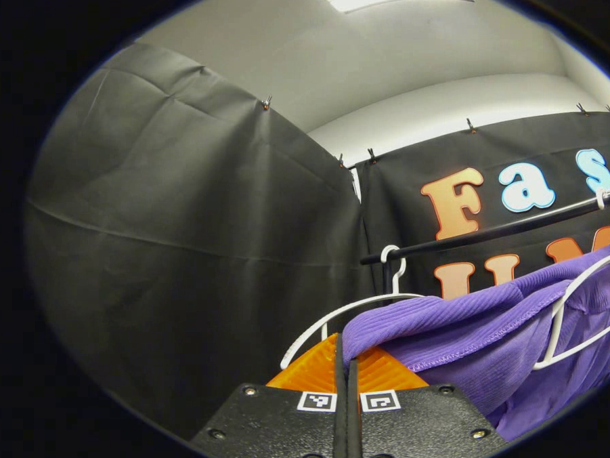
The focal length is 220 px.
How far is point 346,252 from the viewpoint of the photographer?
31.44 inches

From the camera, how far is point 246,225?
481mm

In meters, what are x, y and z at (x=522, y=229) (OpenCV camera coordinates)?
(0.242, -0.001, 0.152)

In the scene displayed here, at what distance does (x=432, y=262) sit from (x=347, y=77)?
8.110ft

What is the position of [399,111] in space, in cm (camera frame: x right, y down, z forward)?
(103.2, -159.4, 202.0)

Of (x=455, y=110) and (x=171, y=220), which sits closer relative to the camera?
(x=171, y=220)

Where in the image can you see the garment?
[456, 330]

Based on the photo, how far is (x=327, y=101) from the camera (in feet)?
7.599

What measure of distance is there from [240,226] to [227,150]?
0.224m

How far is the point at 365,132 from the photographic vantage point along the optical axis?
2277mm

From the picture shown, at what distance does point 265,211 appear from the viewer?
1.777 feet

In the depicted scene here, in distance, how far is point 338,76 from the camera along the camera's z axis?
1.895 meters

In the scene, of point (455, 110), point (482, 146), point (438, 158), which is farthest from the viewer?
point (455, 110)

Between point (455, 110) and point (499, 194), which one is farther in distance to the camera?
point (455, 110)

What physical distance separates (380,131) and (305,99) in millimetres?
1048

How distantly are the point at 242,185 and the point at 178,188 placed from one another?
171 mm

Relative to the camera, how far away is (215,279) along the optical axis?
37.8 centimetres

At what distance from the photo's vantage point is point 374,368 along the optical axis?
83 millimetres
